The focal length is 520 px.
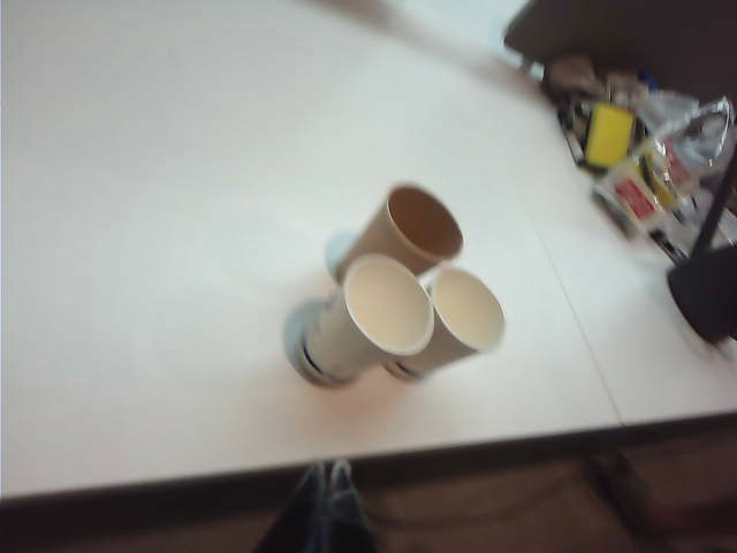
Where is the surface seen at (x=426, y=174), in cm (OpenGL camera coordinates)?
(5.7, 12.3, -62.2)

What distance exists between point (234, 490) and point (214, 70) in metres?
0.379

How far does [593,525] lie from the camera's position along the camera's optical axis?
4.607ft

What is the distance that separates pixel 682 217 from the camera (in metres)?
1.081

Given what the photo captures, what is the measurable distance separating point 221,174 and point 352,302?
0.173 metres

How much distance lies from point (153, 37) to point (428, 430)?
0.426m

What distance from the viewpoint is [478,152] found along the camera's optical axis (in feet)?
2.396

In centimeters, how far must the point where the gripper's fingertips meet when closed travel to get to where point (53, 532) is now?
25.4

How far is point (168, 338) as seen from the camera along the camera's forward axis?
1.107 ft

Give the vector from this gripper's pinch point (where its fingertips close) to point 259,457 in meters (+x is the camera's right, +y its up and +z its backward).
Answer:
(-0.066, -0.076, -0.237)

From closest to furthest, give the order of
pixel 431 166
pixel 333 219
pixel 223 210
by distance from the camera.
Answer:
pixel 223 210
pixel 333 219
pixel 431 166

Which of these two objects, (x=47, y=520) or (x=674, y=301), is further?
(x=674, y=301)

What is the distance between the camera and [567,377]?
1.874 feet

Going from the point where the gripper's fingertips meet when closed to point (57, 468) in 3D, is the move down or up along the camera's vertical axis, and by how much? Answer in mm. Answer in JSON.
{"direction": "down", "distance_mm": 59}

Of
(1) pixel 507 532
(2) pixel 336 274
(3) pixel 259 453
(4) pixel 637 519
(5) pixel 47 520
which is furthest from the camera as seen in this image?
(4) pixel 637 519

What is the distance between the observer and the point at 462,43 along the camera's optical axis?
0.909m

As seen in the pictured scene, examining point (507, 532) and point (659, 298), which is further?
point (507, 532)

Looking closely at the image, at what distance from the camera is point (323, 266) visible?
448 millimetres

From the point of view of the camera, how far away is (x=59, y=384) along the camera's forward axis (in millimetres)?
289

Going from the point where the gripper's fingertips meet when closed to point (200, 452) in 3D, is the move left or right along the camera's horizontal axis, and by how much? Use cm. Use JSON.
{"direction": "left", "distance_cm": 9.6}

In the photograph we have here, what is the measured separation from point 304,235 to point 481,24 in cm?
77.1

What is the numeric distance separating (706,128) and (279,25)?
0.748 meters

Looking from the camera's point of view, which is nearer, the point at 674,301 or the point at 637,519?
the point at 674,301

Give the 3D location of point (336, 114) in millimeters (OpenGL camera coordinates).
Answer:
(-46, 181, -581)

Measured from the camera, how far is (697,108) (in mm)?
915

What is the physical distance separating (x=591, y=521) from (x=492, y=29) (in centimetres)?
124.9

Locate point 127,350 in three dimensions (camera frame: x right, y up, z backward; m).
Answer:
(-0.152, -0.044, -0.319)
